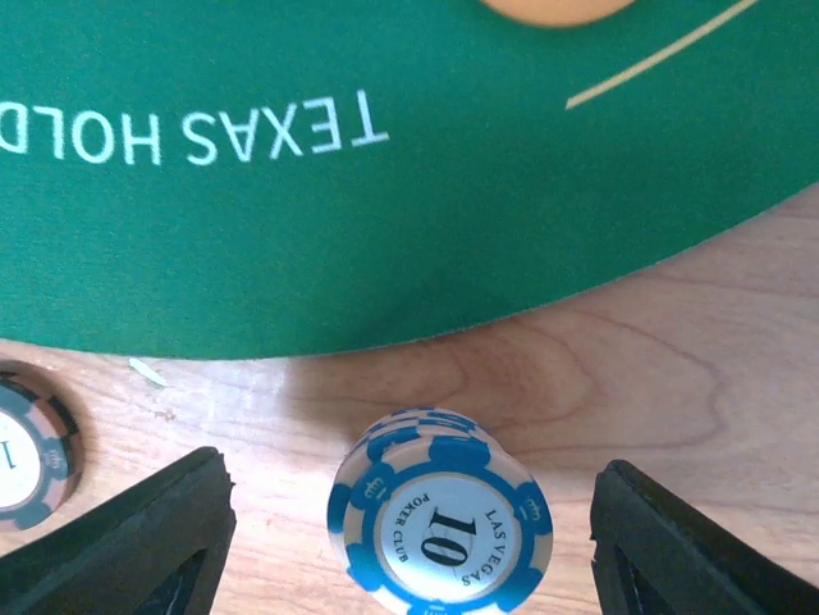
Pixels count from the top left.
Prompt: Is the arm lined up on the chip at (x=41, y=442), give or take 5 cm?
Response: No

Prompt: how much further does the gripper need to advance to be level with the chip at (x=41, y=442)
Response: Around 1.8 cm

